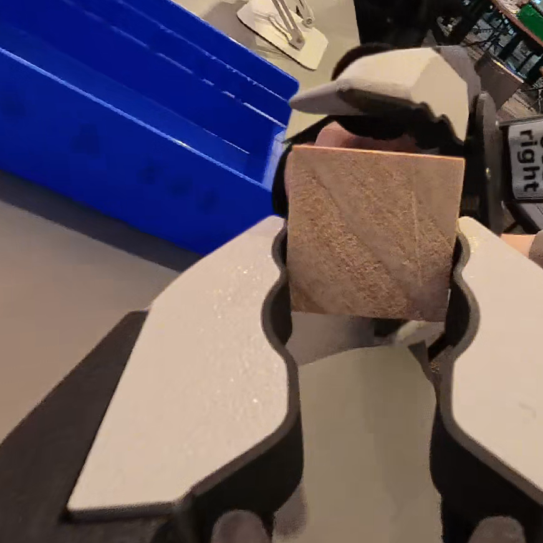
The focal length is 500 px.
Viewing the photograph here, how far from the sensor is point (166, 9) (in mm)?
501

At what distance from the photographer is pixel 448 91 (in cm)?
17.1

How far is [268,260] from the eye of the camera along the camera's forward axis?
110mm

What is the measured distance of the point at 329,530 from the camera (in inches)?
13.61

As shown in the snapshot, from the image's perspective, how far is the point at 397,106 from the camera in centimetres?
14.0

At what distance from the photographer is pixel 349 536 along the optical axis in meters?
0.351

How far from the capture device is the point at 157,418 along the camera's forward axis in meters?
0.078

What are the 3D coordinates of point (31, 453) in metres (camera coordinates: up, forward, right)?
(-0.024, 0.076, -0.030)

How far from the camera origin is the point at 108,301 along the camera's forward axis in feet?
1.261

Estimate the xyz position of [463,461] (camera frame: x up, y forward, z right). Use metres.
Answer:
(-0.027, 0.067, 0.027)

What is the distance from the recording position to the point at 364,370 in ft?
1.505
